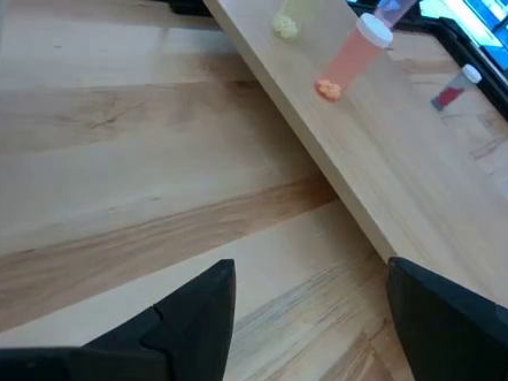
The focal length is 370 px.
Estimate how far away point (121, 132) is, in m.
0.237
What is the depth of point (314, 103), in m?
0.279
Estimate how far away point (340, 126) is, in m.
0.281
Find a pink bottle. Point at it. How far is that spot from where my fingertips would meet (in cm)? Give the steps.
Where the fingertips would meet: pixel (311, 275), depth ≈ 11.0 cm
Pink bottle: pixel (369, 39), depth ≈ 25.1 cm
Ahead = object depth − fingertip depth = 25.1 − 11.0 = 14.1 cm
Right of the fingertips ≈ 5.3 cm
Down from the fingertips ≈ -13.5 cm
Straight-line distance = √(ahead² + right² + down²) = √(14.1² + 5.3² + (-13.5)²) = 20.2 cm
